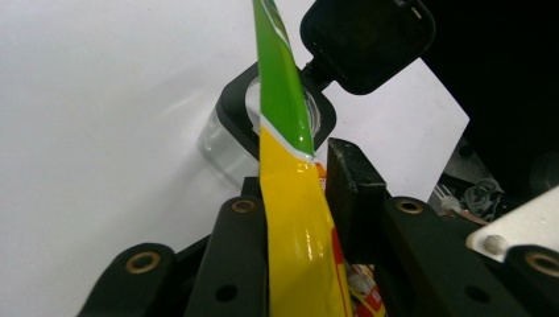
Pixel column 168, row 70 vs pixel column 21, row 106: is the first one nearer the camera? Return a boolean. False
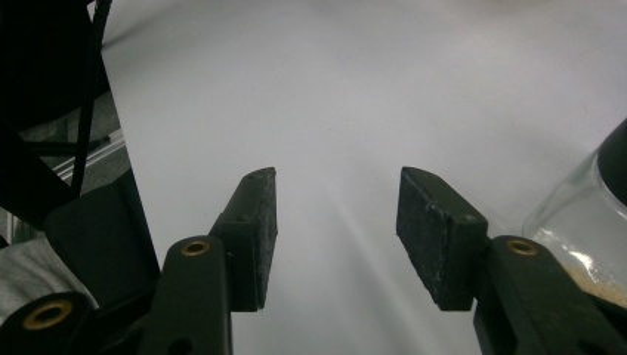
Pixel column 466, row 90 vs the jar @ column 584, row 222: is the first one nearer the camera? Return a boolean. False
